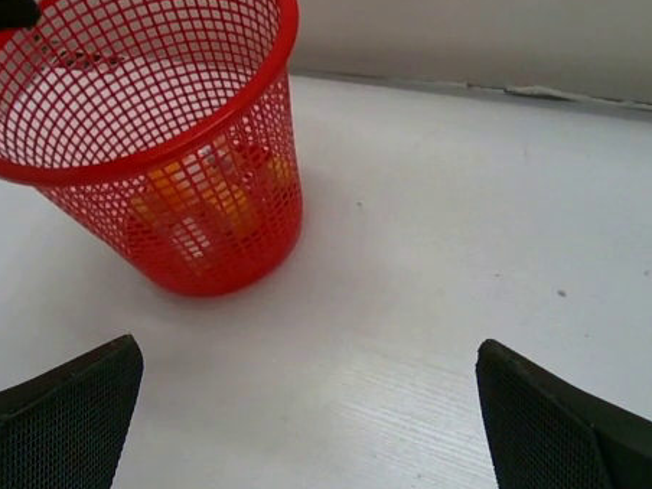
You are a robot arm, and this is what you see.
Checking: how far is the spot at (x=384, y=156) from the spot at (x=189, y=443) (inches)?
I get 13.4 in.
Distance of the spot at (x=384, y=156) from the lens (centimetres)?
About 59.6 cm from the camera.
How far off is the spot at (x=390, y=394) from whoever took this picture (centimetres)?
I'd say 44.9 cm.
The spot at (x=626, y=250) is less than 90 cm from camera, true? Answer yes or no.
Yes.
